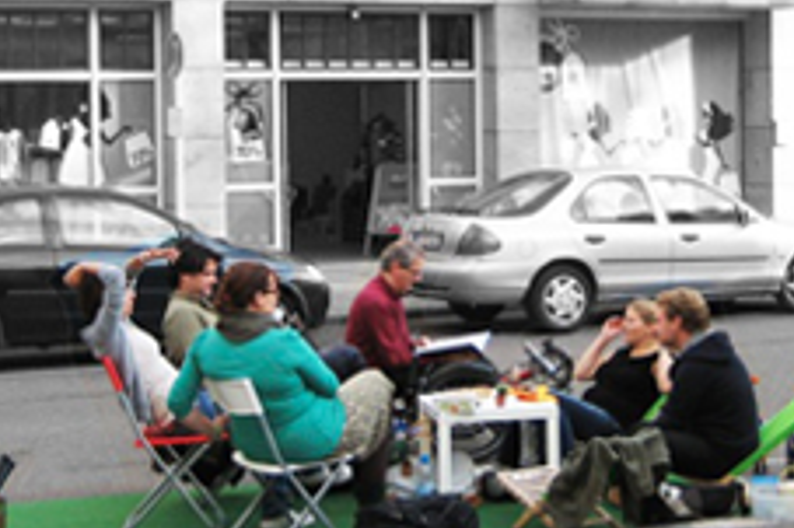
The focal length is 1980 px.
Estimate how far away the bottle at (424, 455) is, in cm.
1018.4
